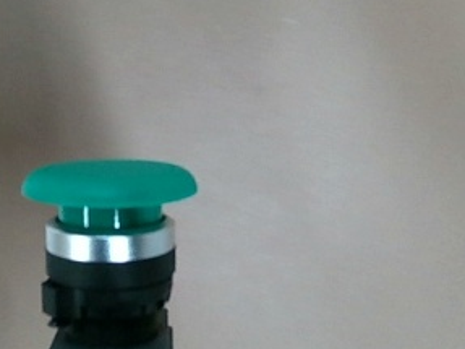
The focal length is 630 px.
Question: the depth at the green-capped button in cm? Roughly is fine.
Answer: 13 centimetres

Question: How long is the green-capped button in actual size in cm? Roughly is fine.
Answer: 4 centimetres

